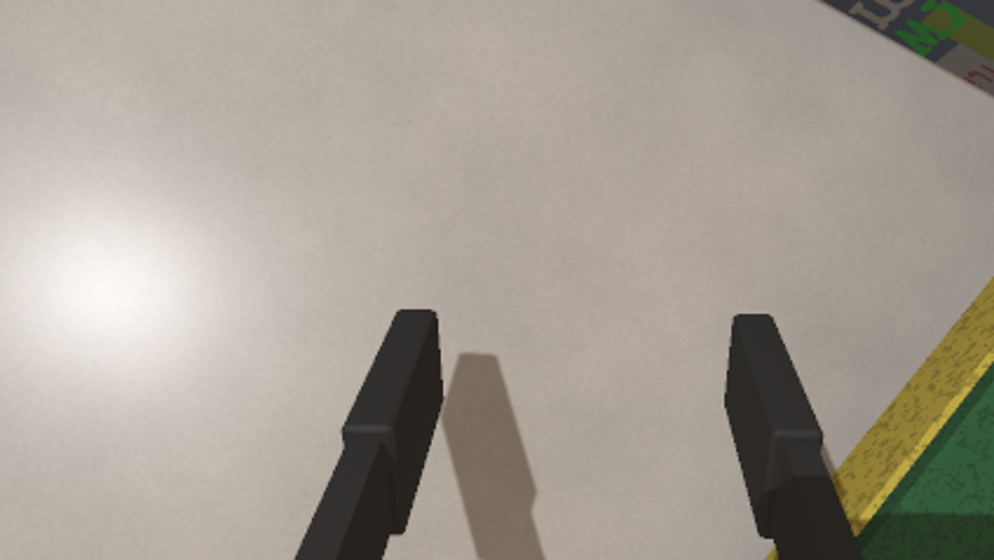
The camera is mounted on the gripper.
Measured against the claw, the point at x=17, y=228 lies left.
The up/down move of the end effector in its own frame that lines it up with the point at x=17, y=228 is 1.4cm up.
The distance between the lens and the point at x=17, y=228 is 12.2cm.
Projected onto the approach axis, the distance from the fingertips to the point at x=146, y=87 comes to 3.2cm.
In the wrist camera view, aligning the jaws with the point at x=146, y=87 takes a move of 7.0cm left and 3.2cm up.
